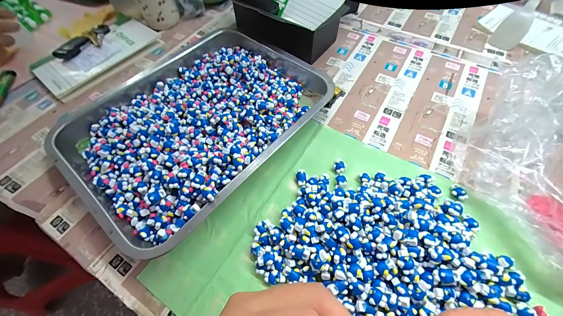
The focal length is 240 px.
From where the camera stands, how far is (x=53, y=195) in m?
0.334

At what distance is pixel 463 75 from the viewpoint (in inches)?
16.81

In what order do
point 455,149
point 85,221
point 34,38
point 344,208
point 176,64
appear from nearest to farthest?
point 344,208 < point 85,221 < point 455,149 < point 176,64 < point 34,38

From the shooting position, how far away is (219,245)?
11.12 inches

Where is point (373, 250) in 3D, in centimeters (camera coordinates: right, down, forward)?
(9.6, 9.6, 25.4)

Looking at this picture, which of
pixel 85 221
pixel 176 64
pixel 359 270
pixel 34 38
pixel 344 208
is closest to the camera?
pixel 359 270

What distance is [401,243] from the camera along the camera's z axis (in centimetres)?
24.9

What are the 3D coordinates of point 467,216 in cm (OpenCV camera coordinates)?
(22.1, 7.0, 29.0)

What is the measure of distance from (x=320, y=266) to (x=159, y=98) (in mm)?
323

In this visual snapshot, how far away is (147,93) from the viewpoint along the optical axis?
391mm

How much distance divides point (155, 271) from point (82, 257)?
0.099 metres

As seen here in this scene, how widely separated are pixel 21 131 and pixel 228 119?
0.324m

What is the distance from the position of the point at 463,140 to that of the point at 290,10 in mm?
374

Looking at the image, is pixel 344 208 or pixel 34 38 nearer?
pixel 344 208

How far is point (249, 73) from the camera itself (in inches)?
15.52

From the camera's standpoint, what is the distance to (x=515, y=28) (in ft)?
1.461

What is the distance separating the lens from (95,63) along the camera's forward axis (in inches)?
16.12

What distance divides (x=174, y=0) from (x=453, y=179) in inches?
22.26

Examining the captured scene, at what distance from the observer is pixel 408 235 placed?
0.249 meters

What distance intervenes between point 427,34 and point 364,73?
0.182 m

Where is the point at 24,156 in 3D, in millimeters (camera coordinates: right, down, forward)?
(-371, -2, 351)

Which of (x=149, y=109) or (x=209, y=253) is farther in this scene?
(x=149, y=109)

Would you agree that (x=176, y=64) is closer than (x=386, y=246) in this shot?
No
